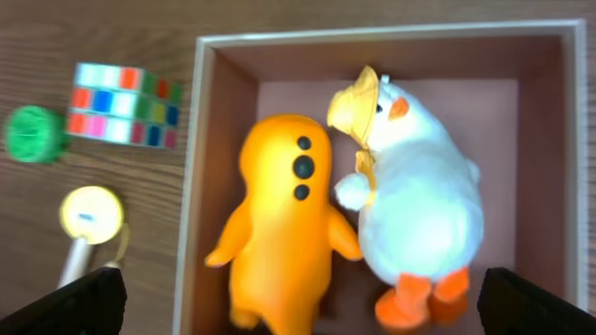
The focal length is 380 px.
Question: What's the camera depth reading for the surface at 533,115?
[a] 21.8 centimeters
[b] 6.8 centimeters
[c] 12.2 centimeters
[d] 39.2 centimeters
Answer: a

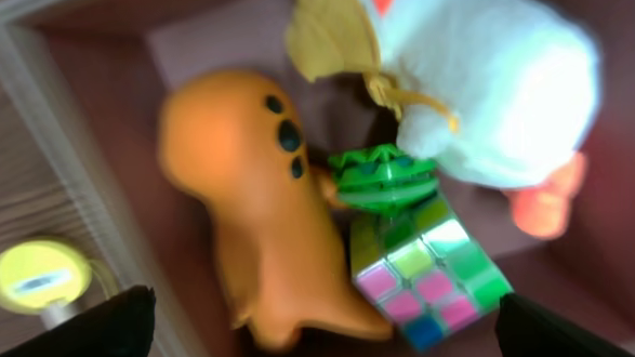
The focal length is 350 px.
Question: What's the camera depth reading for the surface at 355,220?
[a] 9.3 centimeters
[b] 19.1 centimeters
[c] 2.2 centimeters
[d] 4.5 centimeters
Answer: b

